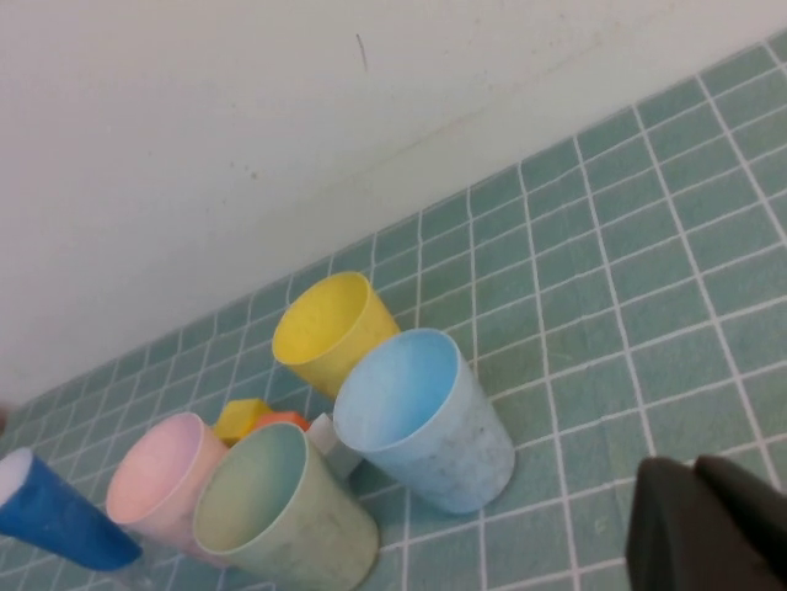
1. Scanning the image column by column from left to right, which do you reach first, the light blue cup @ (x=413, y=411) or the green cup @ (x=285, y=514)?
The green cup.
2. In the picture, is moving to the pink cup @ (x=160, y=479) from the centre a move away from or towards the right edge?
Away from.
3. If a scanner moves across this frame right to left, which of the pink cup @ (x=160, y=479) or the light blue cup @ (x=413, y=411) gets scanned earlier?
The light blue cup.
